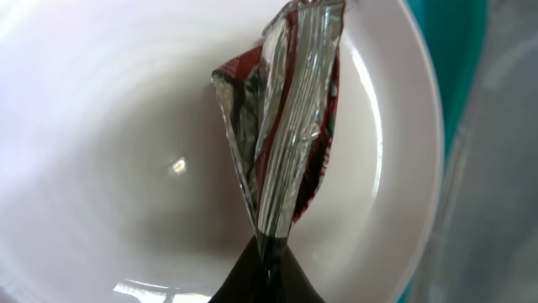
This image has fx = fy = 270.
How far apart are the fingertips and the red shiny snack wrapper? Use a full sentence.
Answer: The red shiny snack wrapper is located 4.5 cm from the end effector's fingertips.
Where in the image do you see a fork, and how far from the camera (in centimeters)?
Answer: I can't answer that: there isn't a fork in the photo.
